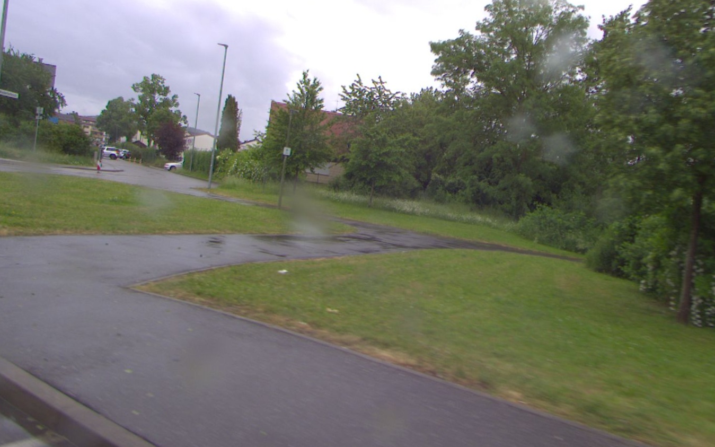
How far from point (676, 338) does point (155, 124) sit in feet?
269

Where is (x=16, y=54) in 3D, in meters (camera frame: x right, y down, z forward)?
(-27.89, -13.37, 44.81)

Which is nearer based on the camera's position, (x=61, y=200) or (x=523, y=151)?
(x=61, y=200)

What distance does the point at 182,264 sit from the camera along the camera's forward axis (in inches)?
326

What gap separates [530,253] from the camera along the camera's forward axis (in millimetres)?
19853

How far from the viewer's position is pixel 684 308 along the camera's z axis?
8.78m

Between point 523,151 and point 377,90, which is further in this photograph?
point 377,90

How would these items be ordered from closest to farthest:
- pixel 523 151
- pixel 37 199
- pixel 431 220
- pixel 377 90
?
pixel 37 199 → pixel 431 220 → pixel 523 151 → pixel 377 90

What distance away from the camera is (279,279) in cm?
768

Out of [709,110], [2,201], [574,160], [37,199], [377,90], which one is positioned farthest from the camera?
[377,90]

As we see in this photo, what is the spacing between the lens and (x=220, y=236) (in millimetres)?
12245

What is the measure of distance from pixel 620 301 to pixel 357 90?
40.9 meters

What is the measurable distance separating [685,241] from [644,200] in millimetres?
2408

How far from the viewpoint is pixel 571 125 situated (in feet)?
109

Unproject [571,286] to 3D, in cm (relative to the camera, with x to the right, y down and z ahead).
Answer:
(476, 134, 1137)

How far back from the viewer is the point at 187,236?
37.9ft

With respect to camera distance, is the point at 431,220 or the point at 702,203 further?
the point at 431,220

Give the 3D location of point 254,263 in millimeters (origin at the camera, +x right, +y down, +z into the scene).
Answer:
(-1719, 650, 9022)

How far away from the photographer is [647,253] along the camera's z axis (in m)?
11.3

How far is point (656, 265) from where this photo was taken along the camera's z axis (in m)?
10.5

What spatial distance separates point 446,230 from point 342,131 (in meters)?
29.7

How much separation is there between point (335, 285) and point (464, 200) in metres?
31.9

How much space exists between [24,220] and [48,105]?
133 ft
